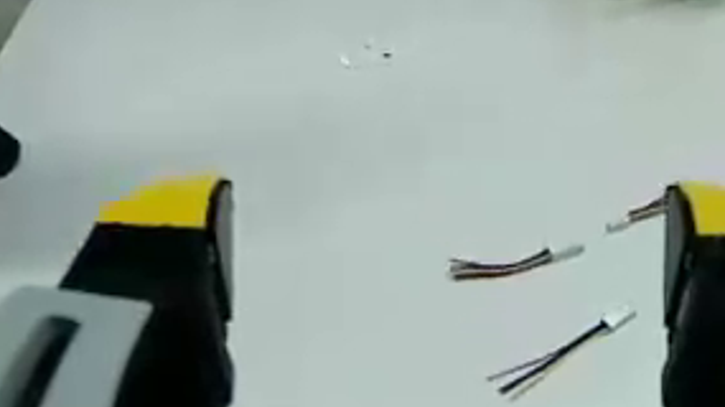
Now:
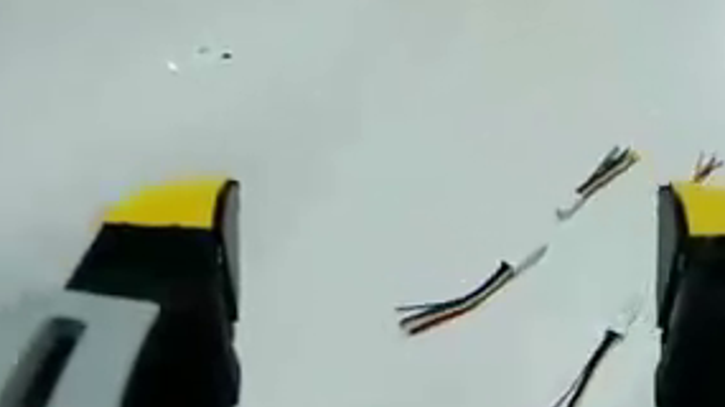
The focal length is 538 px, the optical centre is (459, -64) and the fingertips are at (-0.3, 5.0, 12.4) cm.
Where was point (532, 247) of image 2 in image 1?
[571, 243]
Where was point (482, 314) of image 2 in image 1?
[516, 280]
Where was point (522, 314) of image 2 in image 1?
[545, 289]
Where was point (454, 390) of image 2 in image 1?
[473, 330]
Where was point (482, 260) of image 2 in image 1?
[531, 243]
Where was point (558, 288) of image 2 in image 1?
[581, 278]
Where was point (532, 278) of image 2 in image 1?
[566, 267]
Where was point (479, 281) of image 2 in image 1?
[522, 256]
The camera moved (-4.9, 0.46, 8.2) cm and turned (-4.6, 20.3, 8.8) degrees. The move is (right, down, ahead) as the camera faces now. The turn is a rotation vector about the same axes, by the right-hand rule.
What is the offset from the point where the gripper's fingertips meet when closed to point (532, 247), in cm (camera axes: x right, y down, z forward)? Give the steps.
In image 1: (571, 243)
Lens distortion: too large to triangulate
Estimated depth ≈ 26.3 cm
Right of the camera ≈ 4.1 cm
Down from the camera ≈ 17.4 cm
Offset = (right, down, depth) - fingertips = (4.1, 17.4, 26.3) - (-0.3, 5.0, 12.4) = (4.4, 12.4, 13.9) cm
Between the fingers? no
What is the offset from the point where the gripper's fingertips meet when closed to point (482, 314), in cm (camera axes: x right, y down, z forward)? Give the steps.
In image 1: (516, 280)
Lens distortion: too large to triangulate
Estimated depth ≈ 22.0 cm
Right of the camera ≈ 1.1 cm
Down from the camera ≈ 18.9 cm
Offset = (right, down, depth) - fingertips = (1.1, 18.9, 22.0) - (-0.3, 5.0, 12.4) = (1.4, 13.9, 9.6) cm
Between the fingers? no
